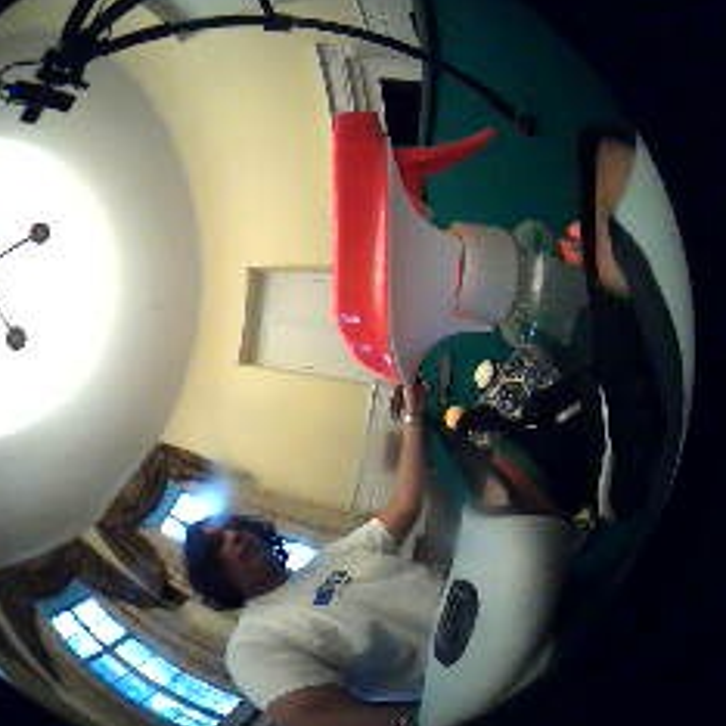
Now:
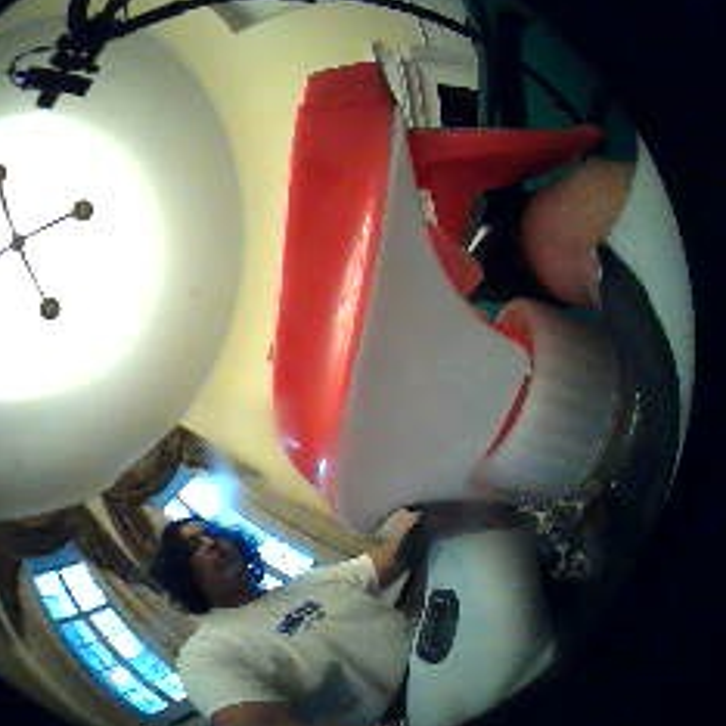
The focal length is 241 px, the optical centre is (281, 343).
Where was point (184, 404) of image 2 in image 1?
[161, 420]
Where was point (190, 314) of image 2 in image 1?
[155, 327]
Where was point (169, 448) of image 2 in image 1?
[153, 466]
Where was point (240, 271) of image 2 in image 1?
[199, 278]
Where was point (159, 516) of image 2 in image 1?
[158, 537]
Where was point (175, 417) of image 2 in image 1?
[154, 435]
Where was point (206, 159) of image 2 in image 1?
[155, 170]
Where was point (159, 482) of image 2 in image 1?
[151, 502]
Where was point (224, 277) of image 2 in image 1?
[184, 286]
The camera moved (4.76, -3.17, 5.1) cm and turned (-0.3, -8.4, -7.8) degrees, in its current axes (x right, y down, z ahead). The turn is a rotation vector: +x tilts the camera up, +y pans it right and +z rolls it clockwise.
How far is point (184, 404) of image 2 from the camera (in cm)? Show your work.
In image 1: (161, 420)
Lens distortion: too large to triangulate
Estimated depth ≈ 337.7 cm
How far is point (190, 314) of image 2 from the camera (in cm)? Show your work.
In image 1: (155, 327)
Lens distortion: too large to triangulate
Estimated depth ≈ 318.1 cm
